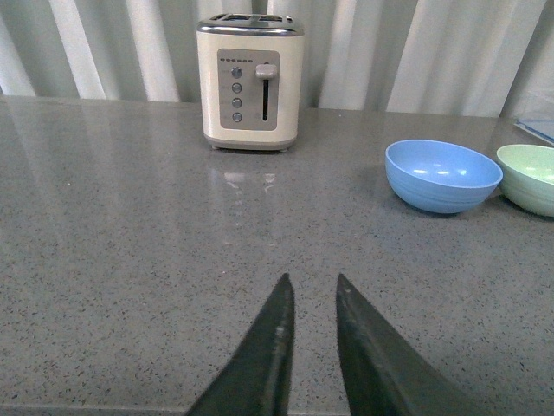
lateral correction for the green bowl seen at (530,178):
Right.
forward fingertip travel left to the blue bowl seen at (442,175):
352 millimetres.
the blue bowl seen at (442,175) sideways distance from gripper:
Right by 217 millimetres.
measured depth of the green bowl seen at (530,178):
391 millimetres.
